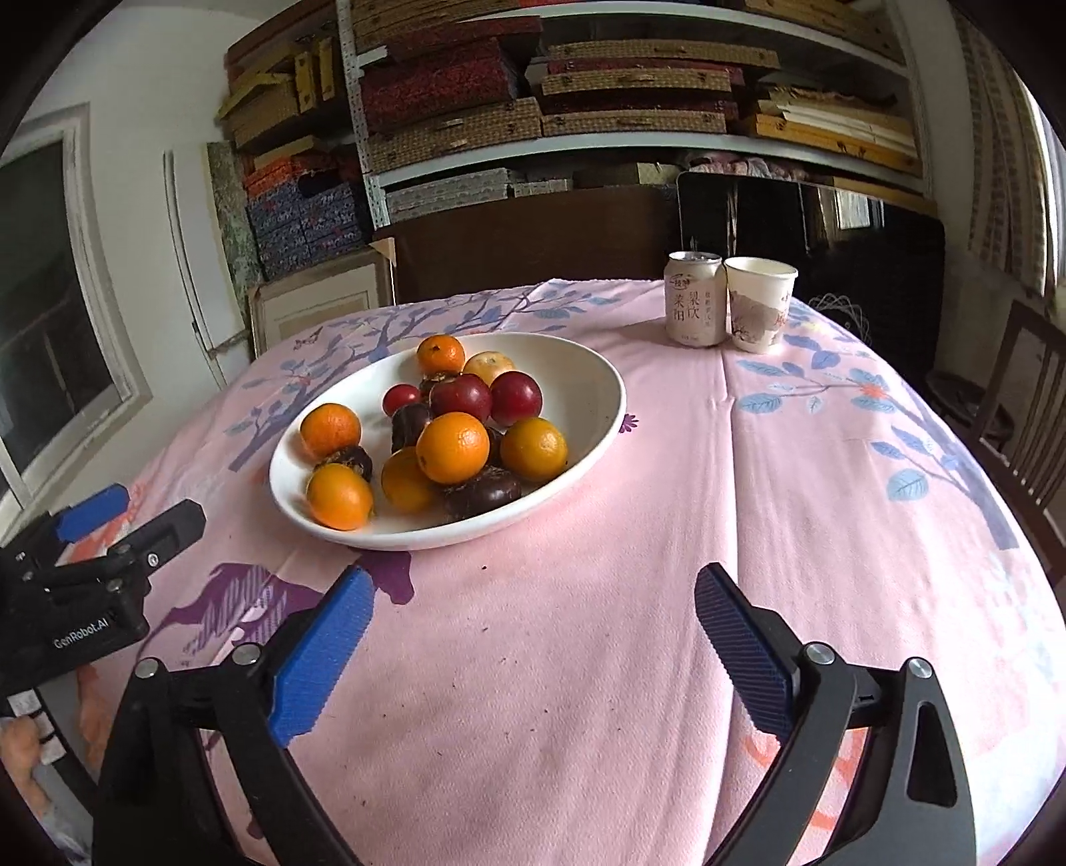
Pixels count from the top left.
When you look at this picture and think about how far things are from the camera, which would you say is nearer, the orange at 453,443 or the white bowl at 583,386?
orange

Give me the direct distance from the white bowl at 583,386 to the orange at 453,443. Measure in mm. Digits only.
142

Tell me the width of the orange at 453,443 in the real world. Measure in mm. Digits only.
37

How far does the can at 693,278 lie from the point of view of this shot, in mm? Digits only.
339

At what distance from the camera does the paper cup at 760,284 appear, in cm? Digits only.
30.5

